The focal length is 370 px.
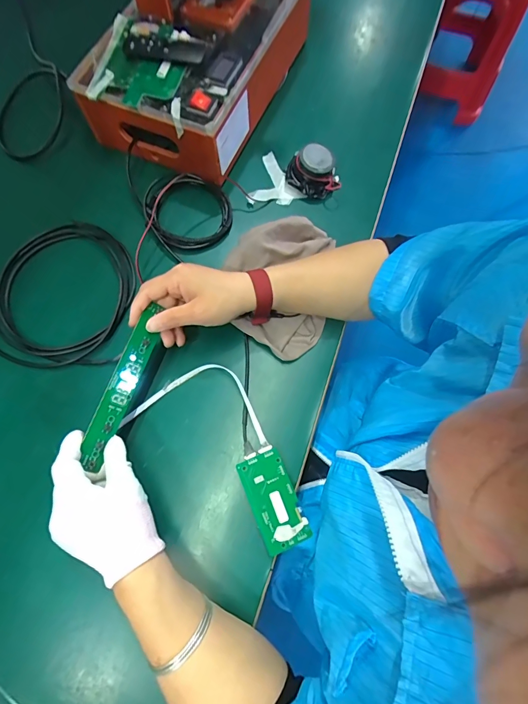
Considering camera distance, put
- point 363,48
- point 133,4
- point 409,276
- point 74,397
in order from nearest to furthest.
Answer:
1. point 409,276
2. point 74,397
3. point 133,4
4. point 363,48

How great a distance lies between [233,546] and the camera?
0.378m

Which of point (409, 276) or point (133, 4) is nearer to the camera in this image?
point (409, 276)

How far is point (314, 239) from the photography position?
1.543 ft

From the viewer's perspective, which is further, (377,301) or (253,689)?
(377,301)

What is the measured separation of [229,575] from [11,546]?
0.745ft

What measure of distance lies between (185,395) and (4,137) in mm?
457

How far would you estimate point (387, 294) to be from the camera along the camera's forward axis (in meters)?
0.391

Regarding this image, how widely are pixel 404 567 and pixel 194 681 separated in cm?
22.0

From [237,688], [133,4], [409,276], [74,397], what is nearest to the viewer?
[237,688]

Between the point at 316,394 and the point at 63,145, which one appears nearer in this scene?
the point at 316,394

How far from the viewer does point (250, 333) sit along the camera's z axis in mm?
435

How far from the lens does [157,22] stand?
1.551 feet

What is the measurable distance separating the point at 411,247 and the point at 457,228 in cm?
4.4

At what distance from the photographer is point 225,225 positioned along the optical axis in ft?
1.582

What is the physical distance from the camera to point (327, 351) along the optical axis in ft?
1.456

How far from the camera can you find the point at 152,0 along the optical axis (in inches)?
17.88

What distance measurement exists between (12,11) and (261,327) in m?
0.597

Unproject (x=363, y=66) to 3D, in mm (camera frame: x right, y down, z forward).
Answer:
(175, -504, 651)

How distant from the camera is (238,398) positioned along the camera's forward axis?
42.1cm

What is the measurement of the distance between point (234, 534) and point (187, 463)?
88 millimetres

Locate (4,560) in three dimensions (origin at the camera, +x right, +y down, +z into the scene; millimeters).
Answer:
(-264, 211, 375)

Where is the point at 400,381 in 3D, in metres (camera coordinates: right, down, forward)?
(0.125, 0.027, 0.336)
